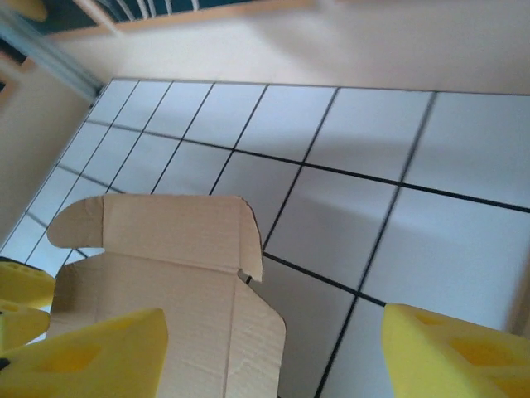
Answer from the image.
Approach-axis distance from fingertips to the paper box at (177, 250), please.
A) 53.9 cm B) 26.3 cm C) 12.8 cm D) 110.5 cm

C) 12.8 cm

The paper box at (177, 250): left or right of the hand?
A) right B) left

B) left

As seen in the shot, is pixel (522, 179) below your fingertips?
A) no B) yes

A) no

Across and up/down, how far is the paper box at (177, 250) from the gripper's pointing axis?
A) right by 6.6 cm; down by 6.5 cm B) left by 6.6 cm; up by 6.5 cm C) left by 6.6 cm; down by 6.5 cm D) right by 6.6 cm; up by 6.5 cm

C) left by 6.6 cm; down by 6.5 cm

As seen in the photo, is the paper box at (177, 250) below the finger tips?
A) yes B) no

B) no

